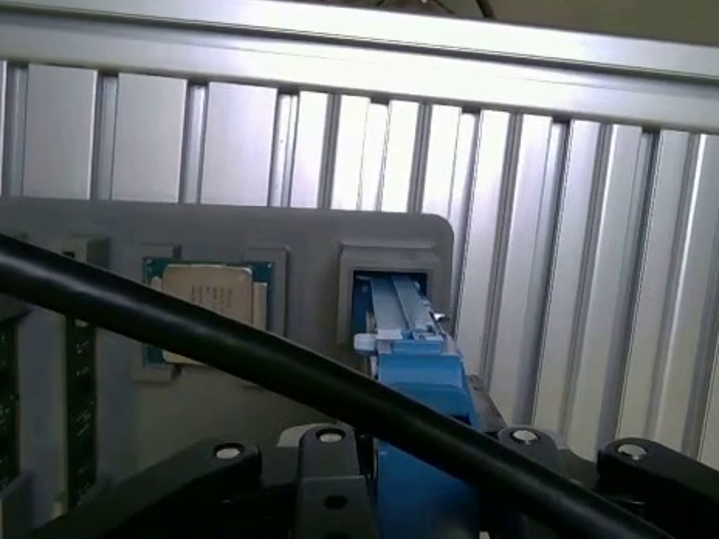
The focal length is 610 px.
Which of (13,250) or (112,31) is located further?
(112,31)

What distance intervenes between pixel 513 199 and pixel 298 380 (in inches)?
8.10

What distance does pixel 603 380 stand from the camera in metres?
0.28

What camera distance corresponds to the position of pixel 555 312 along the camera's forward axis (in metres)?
0.27

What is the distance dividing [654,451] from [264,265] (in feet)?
0.57

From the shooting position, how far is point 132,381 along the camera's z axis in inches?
10.65

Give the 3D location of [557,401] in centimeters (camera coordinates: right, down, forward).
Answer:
(9.0, 6.0, 28.0)

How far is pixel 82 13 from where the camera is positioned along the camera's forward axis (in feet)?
0.83

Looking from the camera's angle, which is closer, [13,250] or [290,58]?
[13,250]

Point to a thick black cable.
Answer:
(180, 324)

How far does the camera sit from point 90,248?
0.798ft

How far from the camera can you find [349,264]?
0.23m

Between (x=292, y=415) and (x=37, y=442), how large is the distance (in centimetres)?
11.1

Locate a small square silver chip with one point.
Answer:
(214, 302)

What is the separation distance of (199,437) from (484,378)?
0.426 ft

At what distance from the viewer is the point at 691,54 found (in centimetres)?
25.7

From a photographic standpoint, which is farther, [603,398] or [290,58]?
[603,398]

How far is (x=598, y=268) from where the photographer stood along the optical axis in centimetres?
27.1

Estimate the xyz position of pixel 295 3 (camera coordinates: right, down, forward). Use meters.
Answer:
(-0.027, -0.113, 0.254)
